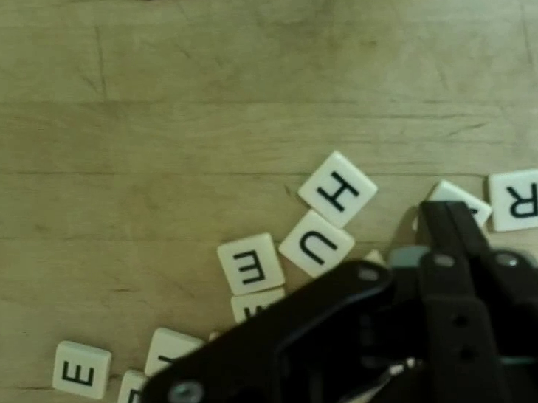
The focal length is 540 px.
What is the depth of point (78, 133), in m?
0.177
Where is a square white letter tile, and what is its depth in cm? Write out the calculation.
Pixel: (453, 192)
Opposite edges: (434, 188), (489, 216)
Apparent size = √((489 − 434)² + (216 − 188)²) = 62 px
Real size ≈ 2.0 cm
Distance from the camera = focal length × real size ÷ apparent size = 540 × 2.0 ÷ 62 = 17.4 cm
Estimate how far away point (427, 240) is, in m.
0.149
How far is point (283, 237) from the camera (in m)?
0.182
